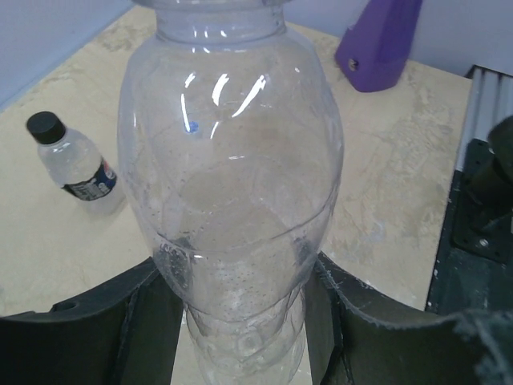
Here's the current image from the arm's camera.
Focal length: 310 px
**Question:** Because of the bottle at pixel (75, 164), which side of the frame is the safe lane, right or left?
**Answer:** right

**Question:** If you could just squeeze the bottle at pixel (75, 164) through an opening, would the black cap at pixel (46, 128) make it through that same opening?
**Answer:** yes

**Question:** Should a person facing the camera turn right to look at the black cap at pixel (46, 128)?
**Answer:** yes

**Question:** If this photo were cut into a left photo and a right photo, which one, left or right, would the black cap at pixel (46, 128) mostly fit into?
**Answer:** left

